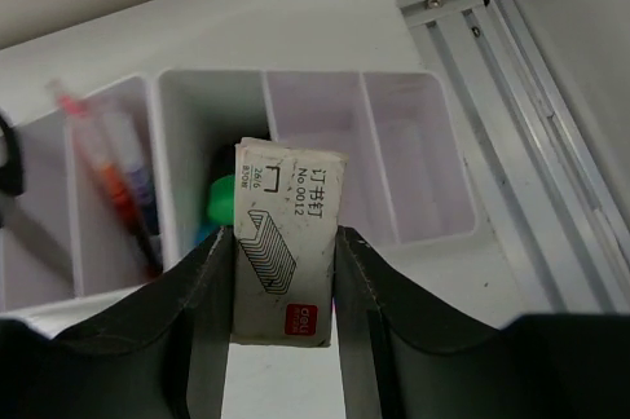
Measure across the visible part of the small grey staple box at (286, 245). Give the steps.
Real size ≈ 5.2 cm
Edge pixels: (281, 344), (291, 148)
Apparent size = √((291 − 281)² + (344 − 148)²) = 196 px
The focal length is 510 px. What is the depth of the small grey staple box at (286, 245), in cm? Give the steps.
Depth = focal length × real size ÷ apparent size = 510 × 5.2 ÷ 196 = 13.5 cm
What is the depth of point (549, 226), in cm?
34.9
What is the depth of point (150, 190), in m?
0.259
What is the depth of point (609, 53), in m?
0.338
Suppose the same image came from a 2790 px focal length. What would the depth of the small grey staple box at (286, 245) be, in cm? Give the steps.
Depth = focal length × real size ÷ apparent size = 2790 × 5.2 ÷ 196 = 74.0 cm
